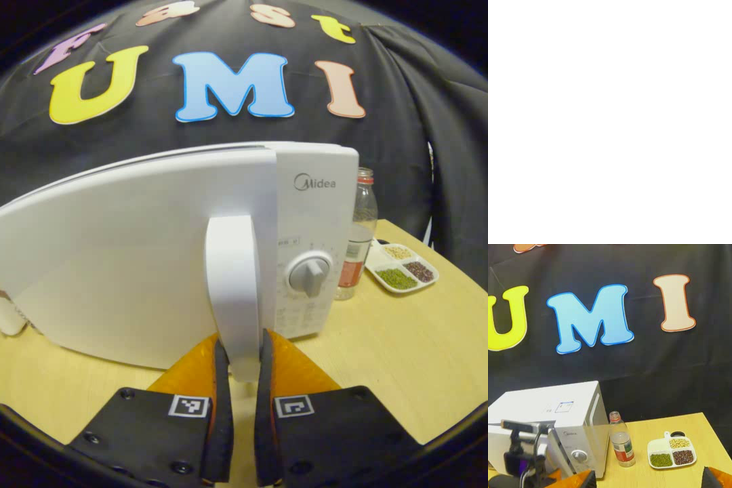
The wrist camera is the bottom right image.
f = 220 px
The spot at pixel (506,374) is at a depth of 91.7cm.
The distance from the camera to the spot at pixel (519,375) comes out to 91.9cm.
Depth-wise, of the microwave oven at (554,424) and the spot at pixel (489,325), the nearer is the microwave oven at (554,424).
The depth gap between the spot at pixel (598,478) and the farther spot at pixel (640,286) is 27.0cm.
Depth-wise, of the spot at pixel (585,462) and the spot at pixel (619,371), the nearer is the spot at pixel (585,462).
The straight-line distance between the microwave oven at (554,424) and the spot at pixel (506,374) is 56.9cm.
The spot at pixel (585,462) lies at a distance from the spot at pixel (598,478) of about 9.9cm.
